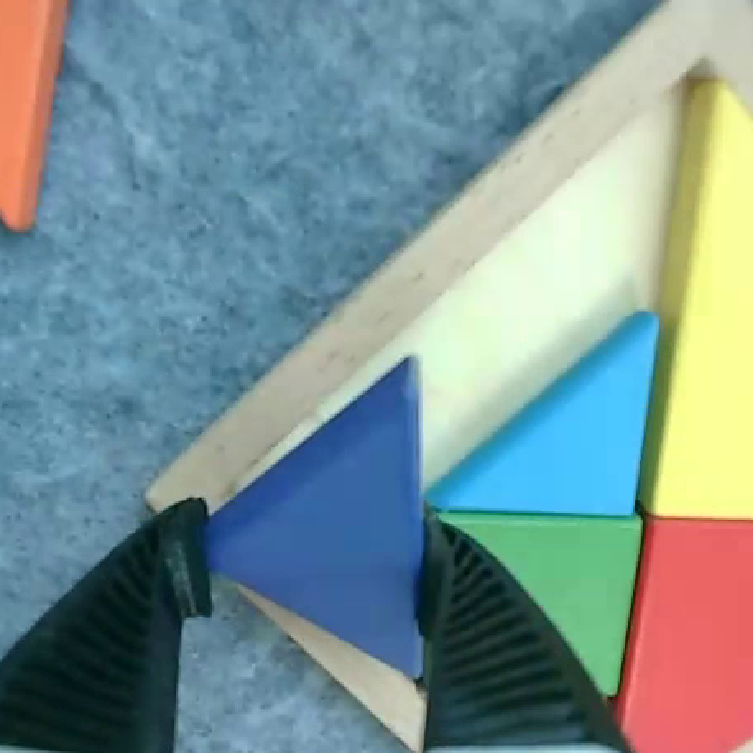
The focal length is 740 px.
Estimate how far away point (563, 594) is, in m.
0.129
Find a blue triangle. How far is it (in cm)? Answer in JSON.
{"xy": [566, 456], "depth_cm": 12.2}
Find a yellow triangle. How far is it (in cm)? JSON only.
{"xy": [730, 443], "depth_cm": 12.0}
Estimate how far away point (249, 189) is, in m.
0.123
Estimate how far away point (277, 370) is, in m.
0.122
